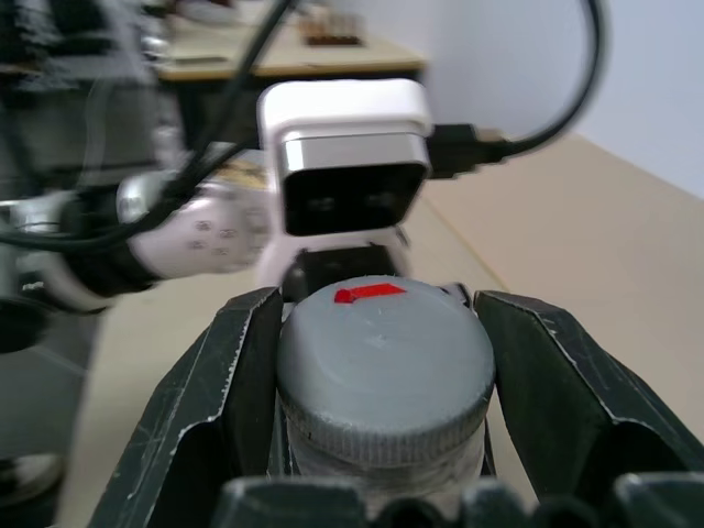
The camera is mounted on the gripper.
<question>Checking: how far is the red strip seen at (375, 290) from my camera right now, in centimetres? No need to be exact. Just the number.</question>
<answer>11</answer>
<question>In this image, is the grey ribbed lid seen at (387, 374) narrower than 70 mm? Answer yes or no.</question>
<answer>yes</answer>
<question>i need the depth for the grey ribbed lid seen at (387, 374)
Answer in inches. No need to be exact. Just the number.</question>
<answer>3</answer>
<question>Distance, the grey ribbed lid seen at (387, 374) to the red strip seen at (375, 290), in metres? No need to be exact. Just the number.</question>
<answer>0.03</answer>
